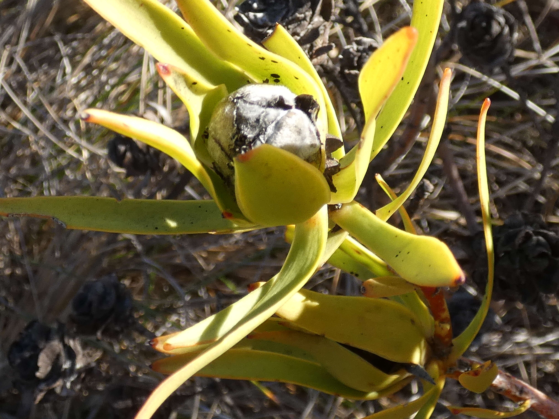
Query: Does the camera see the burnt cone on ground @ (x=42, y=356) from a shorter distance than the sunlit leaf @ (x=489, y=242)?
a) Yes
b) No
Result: b
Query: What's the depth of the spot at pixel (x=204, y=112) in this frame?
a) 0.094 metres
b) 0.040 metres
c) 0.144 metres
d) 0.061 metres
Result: c
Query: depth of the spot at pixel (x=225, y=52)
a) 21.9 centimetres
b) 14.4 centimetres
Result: b
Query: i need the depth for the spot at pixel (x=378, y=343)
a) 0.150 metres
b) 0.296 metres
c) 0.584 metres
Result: a
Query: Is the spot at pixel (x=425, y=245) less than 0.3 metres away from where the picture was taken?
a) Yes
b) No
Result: a
